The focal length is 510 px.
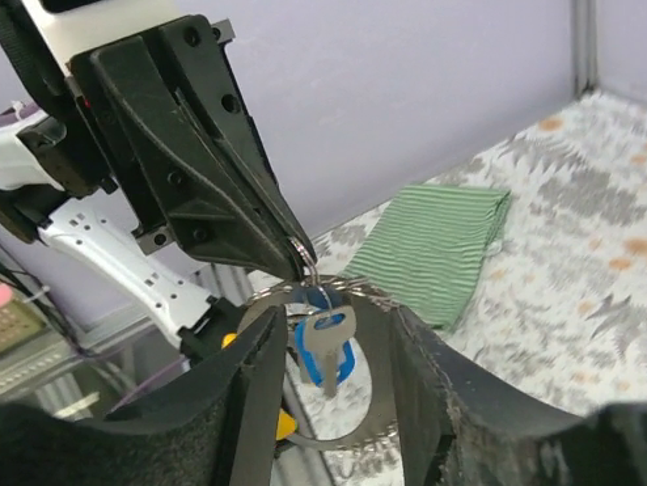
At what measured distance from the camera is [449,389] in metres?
0.084

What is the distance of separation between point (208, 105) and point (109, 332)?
72.3cm

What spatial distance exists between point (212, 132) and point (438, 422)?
6.88 inches

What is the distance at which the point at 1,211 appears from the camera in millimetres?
527

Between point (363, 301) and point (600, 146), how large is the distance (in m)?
0.739

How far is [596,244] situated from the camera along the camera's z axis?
25.53 inches

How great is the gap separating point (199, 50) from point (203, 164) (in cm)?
5.2

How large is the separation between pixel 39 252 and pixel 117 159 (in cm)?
63.8

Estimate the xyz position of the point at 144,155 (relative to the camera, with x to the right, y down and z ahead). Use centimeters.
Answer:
(-7.8, -3.8, 22.8)

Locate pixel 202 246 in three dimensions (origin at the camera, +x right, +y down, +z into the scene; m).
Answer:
(-0.058, 0.002, 0.249)

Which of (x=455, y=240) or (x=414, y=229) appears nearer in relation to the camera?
(x=455, y=240)

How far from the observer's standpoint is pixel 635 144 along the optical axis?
76.3cm

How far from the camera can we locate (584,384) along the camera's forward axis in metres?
0.516

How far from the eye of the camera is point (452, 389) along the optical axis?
0.277 feet

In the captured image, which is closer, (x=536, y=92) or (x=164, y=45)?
(x=164, y=45)

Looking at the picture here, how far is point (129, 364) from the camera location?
2.662ft

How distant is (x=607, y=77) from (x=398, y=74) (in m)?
0.406

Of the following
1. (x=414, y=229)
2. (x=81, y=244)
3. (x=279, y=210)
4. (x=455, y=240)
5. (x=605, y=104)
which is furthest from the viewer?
(x=605, y=104)

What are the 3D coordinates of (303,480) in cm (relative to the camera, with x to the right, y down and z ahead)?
(-2.2, 25.5, 54.5)

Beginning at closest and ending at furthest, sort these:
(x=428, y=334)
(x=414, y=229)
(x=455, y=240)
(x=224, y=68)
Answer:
(x=428, y=334), (x=224, y=68), (x=455, y=240), (x=414, y=229)

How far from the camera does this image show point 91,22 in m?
0.221

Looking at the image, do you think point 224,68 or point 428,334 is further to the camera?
point 224,68

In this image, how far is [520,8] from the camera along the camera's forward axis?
0.842 meters
